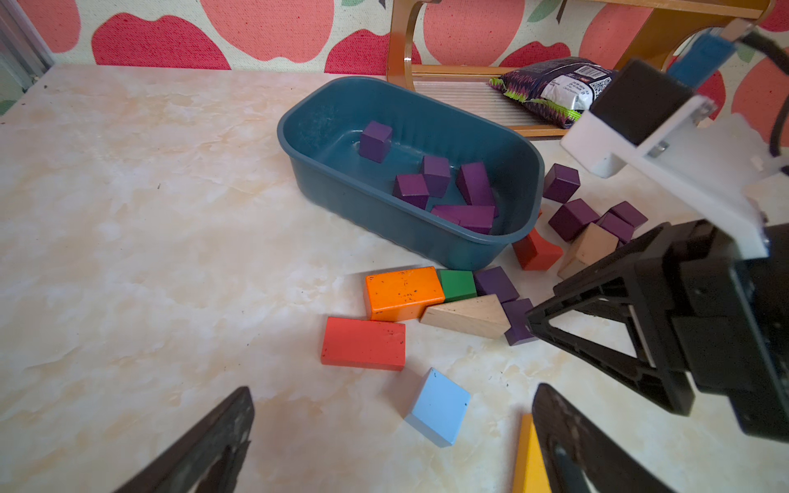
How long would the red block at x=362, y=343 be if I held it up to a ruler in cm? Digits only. 5.9
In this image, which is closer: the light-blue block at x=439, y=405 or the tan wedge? light-blue block
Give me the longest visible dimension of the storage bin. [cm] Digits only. 24.0
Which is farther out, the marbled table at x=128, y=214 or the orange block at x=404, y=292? marbled table
